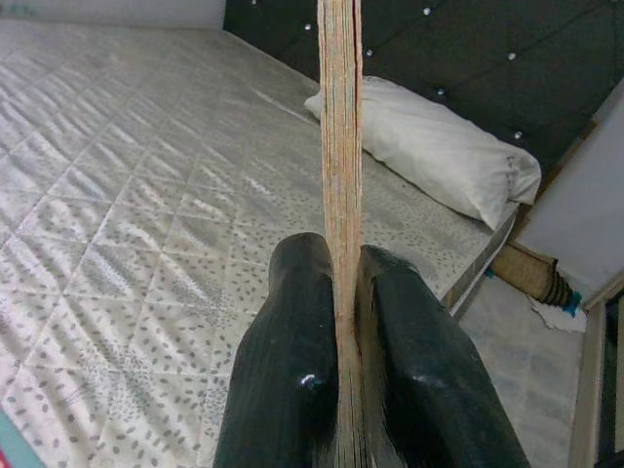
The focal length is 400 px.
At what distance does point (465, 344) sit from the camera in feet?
0.213

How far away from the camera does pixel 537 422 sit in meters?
1.071

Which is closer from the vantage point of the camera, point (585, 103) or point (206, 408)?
point (206, 408)

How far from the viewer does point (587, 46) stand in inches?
40.44

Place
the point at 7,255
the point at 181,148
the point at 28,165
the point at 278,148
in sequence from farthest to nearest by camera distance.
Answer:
the point at 278,148 > the point at 181,148 > the point at 28,165 > the point at 7,255

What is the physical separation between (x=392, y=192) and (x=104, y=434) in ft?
2.538

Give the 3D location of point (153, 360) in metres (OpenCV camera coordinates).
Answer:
(-0.190, 0.148, 0.459)

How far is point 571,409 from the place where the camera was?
45.21 inches

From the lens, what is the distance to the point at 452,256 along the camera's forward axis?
840 mm

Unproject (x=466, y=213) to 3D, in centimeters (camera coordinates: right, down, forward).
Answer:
(37.0, -4.9, 97.6)

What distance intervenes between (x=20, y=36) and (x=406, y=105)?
100.0 cm

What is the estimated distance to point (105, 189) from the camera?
0.657 metres

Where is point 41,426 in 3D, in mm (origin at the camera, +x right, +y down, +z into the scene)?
(-263, 185, 377)

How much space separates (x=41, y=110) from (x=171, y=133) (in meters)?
0.241

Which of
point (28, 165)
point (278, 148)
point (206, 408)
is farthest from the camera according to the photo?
point (278, 148)

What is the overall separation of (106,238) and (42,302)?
133 mm

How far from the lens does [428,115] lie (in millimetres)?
1047

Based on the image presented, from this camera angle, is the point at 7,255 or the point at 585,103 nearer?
the point at 7,255

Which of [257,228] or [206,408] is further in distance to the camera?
[257,228]

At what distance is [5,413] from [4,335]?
91 mm

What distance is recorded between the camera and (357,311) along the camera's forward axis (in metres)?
0.087

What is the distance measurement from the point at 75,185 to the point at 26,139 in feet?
0.497

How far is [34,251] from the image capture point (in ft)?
1.713
